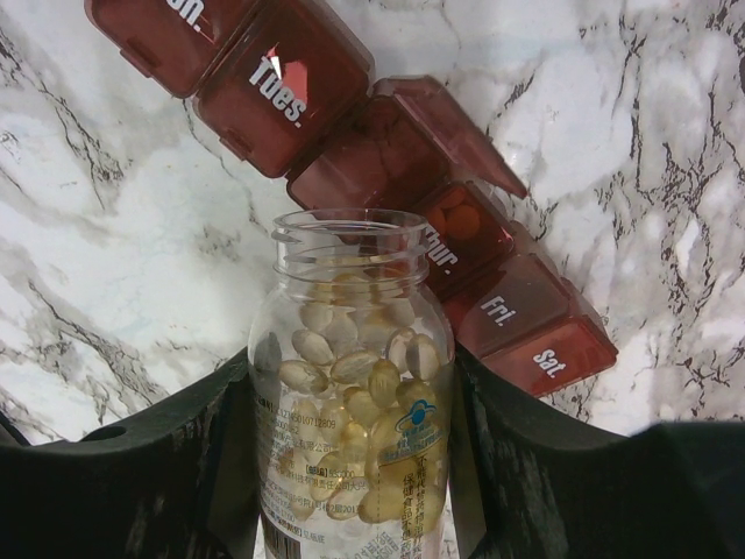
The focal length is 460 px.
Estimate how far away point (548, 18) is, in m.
0.115
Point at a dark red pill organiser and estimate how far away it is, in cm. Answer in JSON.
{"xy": [275, 72], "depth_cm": 10.5}
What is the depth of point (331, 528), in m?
0.097
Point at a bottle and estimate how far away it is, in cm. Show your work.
Location: (350, 340)
Opposite edges: (254, 384), (452, 384)
Span in the image = 452 - 254 = 198 px
True span ≈ 4.5 cm
Depth = focal length * true span / span in the image = 460 * 4.5 / 198 = 10.5 cm
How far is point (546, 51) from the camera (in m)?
0.119
